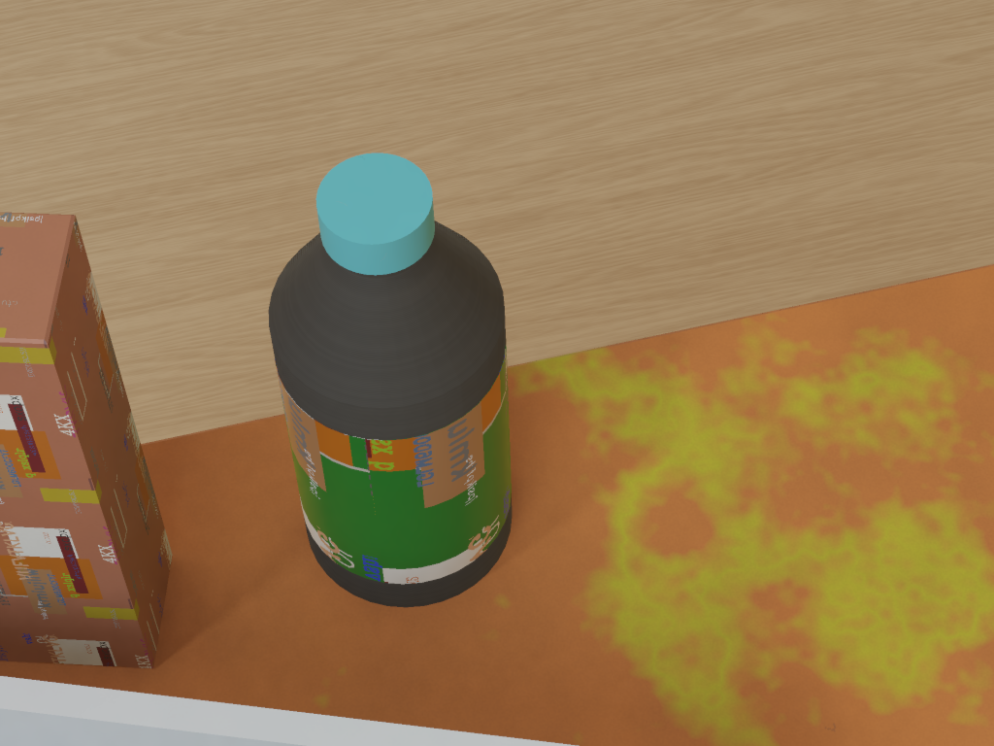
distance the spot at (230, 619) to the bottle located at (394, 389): 13cm.
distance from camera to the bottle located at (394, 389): 61cm.
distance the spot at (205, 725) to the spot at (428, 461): 10cm.
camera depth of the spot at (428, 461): 64cm.
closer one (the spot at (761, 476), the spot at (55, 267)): The spot at (55, 267).
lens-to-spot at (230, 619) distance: 70cm.
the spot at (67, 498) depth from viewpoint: 61cm.
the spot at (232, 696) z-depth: 69cm.
